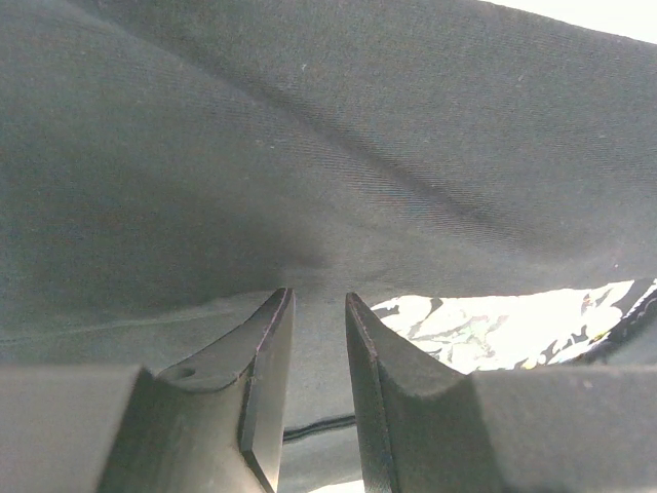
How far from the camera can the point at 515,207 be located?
0.595ft

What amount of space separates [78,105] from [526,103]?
0.481 feet

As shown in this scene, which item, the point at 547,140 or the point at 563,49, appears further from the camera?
the point at 547,140

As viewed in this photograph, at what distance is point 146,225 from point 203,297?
3.6 centimetres

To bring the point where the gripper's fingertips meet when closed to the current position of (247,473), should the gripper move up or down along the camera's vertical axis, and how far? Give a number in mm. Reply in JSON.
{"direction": "down", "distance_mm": 24}

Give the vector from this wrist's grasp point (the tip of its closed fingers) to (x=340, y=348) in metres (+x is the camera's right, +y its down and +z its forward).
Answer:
(0.011, 0.031, 0.051)

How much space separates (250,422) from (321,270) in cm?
9.6

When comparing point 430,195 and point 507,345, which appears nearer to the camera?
point 430,195

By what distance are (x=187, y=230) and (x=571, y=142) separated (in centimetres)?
15.9

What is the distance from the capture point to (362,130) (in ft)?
0.436

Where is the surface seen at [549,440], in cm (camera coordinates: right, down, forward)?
(1.7, 1.4, 3.0)

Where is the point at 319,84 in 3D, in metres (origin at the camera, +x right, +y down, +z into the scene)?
(0.000, -0.049, 0.119)

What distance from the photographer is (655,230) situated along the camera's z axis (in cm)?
23.6

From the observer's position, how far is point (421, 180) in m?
0.153

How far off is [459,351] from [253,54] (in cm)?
20.3

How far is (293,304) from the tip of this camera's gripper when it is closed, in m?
0.009

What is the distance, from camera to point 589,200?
7.76 inches

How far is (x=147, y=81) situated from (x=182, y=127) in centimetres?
1.4

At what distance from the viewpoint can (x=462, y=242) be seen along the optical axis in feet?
0.594

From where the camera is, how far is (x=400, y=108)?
5.22 inches

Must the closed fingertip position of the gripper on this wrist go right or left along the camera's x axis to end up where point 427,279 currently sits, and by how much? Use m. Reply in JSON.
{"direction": "right", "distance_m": 0.052}

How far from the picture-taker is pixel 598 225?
0.212 metres

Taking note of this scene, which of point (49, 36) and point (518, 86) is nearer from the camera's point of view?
point (49, 36)

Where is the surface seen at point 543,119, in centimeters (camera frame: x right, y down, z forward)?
(8.7, -5.1, 15.6)

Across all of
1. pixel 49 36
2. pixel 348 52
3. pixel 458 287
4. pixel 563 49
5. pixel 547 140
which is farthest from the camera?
pixel 458 287

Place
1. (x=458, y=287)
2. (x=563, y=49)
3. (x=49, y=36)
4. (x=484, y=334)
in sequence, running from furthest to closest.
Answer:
(x=484, y=334), (x=458, y=287), (x=563, y=49), (x=49, y=36)

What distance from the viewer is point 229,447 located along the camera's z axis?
60mm
